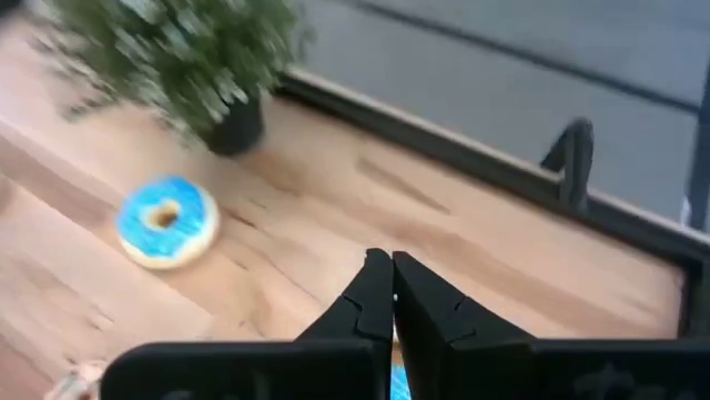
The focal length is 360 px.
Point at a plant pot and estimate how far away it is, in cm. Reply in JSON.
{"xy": [237, 132], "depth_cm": 33.7}
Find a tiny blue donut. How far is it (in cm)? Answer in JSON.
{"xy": [169, 216], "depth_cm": 30.7}
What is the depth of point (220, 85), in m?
0.232
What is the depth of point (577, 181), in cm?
29.9
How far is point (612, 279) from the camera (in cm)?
29.4
